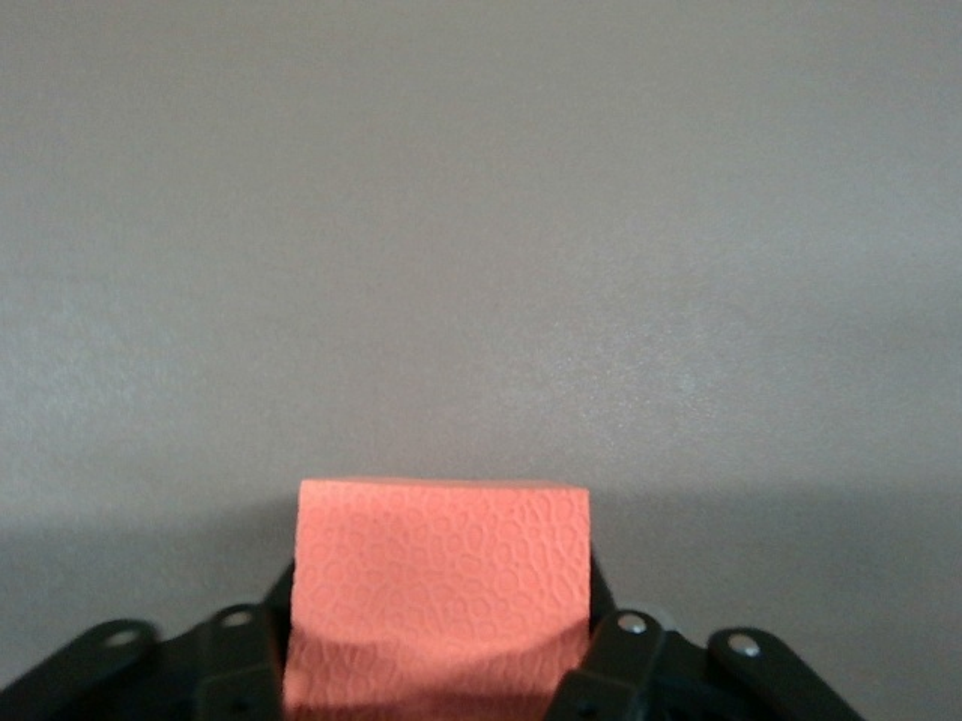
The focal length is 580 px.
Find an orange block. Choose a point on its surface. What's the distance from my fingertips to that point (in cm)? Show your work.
Where the fingertips would meet: at (449, 587), depth ≈ 16.4 cm
Orange block: at (439, 601), depth ≈ 11.5 cm
Forward = object depth - fingertip depth = 11.5 - 16.4 = -4.9 cm
Right of the fingertips ≈ 0.1 cm
Down from the fingertips ≈ -1.6 cm
Total distance = √(forward² + right² + down²) = √((-4.9)² + 0.1² + (-1.6)²) = 5.2 cm
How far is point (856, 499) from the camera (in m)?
0.185
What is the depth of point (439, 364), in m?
0.178
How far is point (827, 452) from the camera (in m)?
0.187
